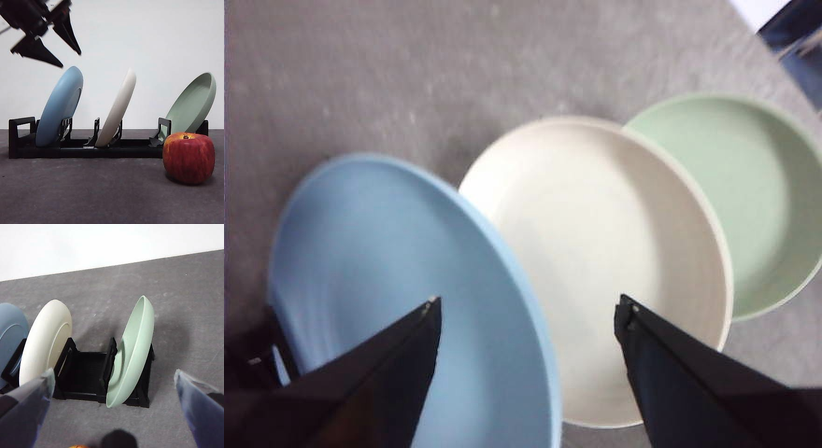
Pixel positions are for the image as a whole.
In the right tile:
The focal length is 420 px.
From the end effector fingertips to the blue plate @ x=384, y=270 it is 124 millimeters.
